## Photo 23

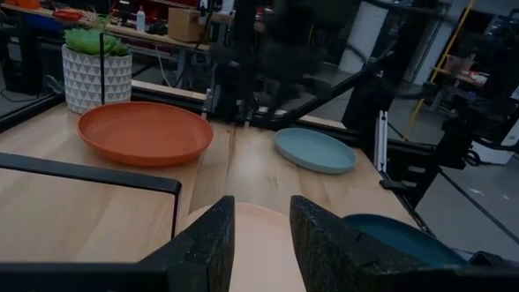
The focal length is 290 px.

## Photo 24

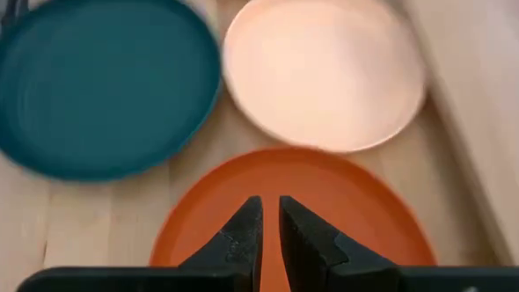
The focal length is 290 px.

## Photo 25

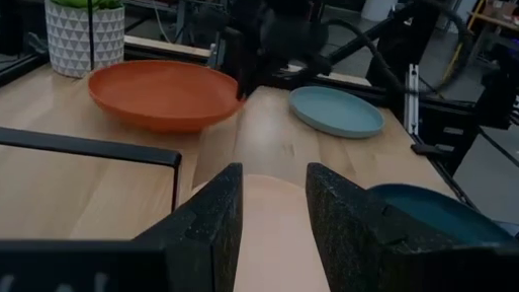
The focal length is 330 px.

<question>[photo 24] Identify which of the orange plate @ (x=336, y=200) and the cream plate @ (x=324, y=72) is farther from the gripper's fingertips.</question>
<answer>The cream plate.</answer>
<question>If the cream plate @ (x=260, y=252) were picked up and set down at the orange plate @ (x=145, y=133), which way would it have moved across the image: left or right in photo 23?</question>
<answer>Left.</answer>
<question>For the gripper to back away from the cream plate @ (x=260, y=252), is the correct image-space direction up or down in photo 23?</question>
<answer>Up.</answer>
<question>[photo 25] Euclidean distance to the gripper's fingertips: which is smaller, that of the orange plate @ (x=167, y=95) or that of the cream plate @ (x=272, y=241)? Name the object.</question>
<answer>The cream plate.</answer>
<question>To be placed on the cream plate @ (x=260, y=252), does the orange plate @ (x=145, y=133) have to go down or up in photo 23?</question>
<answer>Down.</answer>
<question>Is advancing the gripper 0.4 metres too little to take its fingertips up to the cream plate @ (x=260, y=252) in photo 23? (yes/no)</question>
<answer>No.</answer>
